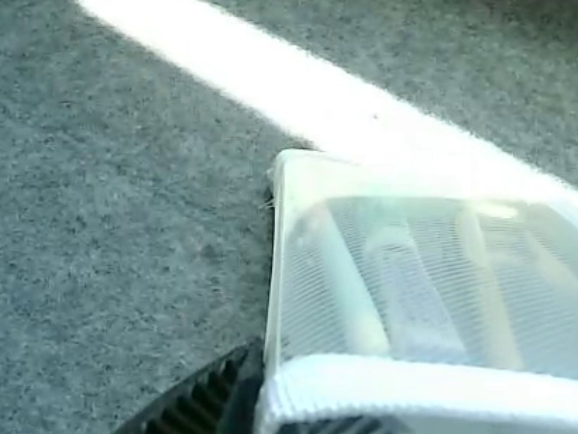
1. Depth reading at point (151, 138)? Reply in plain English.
Depth: 12.1 in.
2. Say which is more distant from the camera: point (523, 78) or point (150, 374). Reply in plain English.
Point (523, 78).
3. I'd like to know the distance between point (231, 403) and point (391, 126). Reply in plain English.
Close to 9.0 in.
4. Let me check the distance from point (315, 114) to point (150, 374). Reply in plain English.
5.9 in or so.
